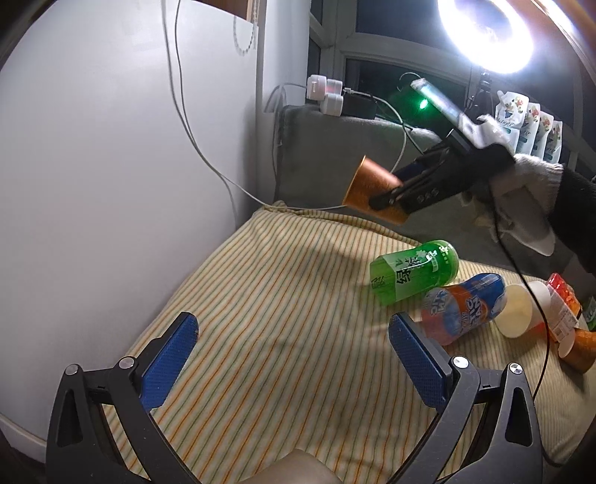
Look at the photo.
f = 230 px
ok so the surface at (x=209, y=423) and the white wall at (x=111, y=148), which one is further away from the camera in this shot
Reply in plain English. Of the surface at (x=209, y=423) and the white wall at (x=111, y=148), the camera is farther from the white wall at (x=111, y=148).
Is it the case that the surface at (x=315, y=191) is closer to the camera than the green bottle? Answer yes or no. No
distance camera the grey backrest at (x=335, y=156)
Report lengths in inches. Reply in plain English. The estimated depth of the grey backrest at (x=335, y=156) from the camera is 15.5 inches.
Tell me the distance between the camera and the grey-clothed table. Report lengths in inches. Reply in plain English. I can't tell, because I don't see any grey-clothed table.
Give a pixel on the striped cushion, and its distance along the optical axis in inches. (x=260, y=335), 8.5 inches
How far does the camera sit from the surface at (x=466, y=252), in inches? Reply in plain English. The camera's distance to the surface at (x=466, y=252) comes out to 15.1 inches.
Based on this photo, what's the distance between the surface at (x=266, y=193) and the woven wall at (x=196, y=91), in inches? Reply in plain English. I can't spot any woven wall.
